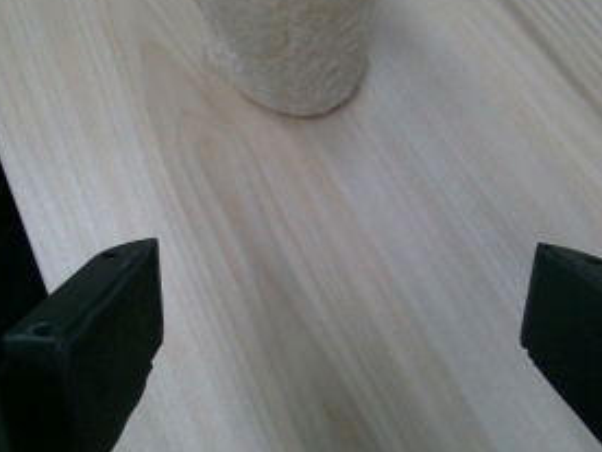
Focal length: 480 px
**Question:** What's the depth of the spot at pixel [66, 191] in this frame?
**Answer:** 175 mm

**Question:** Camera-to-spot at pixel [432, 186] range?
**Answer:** 170 mm

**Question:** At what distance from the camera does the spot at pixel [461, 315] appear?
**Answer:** 156 mm

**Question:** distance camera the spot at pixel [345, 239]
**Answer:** 166 mm

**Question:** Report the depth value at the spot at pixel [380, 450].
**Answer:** 145 mm

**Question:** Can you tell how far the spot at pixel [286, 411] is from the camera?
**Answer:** 149 mm

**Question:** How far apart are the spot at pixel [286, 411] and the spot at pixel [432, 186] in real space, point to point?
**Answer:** 92 mm

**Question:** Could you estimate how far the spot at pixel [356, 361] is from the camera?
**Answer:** 153 mm

